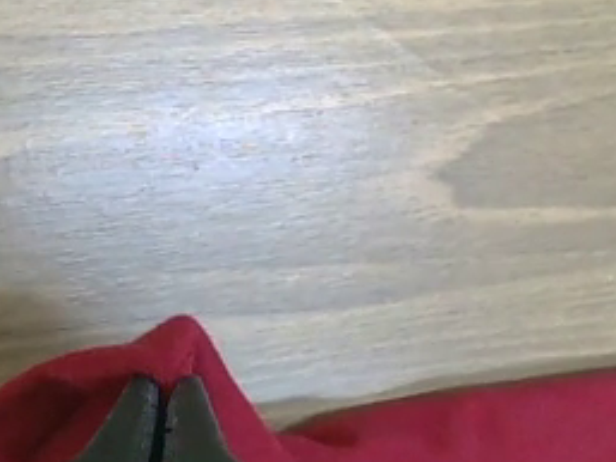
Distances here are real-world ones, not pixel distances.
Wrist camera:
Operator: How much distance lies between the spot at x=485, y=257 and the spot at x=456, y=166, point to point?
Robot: 26 mm
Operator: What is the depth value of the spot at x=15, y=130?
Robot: 194 mm
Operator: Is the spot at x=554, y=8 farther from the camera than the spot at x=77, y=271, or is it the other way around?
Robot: the spot at x=554, y=8
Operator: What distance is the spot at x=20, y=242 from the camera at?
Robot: 196 mm
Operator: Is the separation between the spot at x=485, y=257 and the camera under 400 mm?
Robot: yep
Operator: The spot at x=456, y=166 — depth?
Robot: 251 mm
